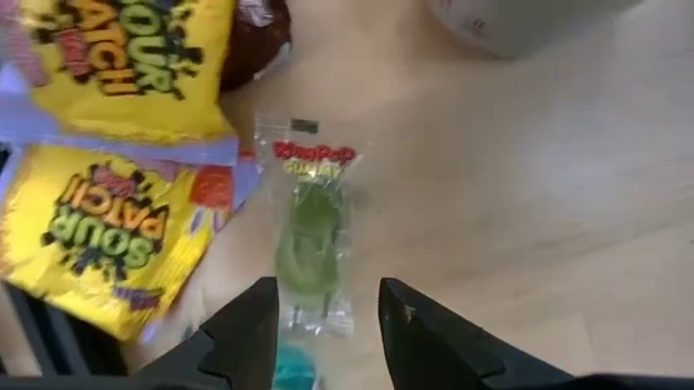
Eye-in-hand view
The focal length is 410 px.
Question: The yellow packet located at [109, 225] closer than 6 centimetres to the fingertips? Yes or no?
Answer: No.

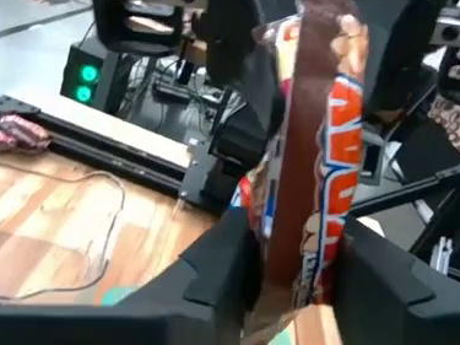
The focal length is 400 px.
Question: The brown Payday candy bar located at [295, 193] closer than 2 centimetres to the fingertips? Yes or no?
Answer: No.

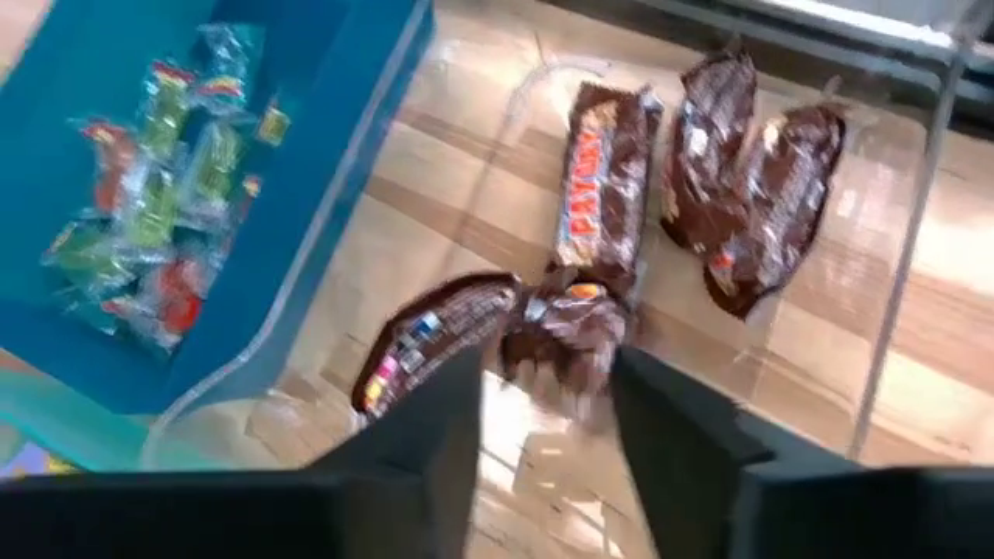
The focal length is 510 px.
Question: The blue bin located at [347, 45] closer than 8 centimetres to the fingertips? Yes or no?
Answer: No.

